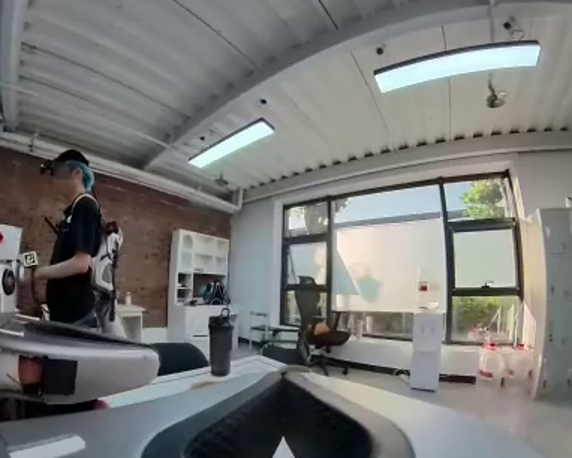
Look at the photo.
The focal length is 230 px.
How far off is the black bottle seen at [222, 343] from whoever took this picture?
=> 0.70 meters.
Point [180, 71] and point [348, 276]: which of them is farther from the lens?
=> Point [348, 276].
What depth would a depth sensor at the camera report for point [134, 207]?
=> 3.08 meters.
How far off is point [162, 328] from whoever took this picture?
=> 3.08 meters.
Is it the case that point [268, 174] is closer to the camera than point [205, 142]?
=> No.
